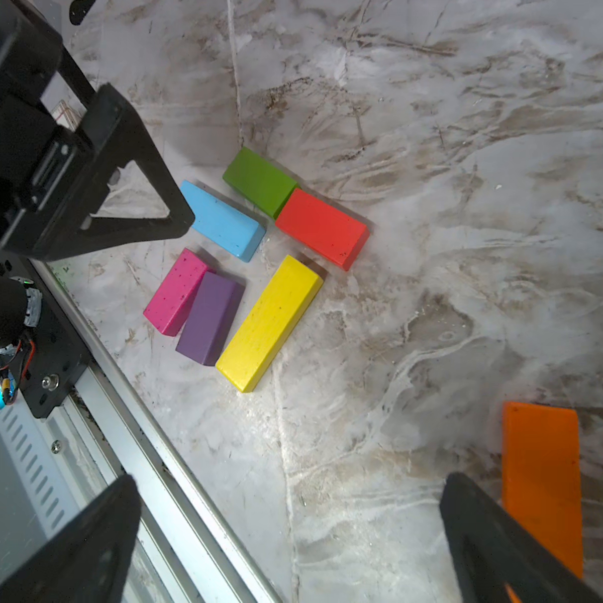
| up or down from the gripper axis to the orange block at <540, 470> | down |
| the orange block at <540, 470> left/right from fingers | 11.7 centimetres to the right |
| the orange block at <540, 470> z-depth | 16.1 centimetres |
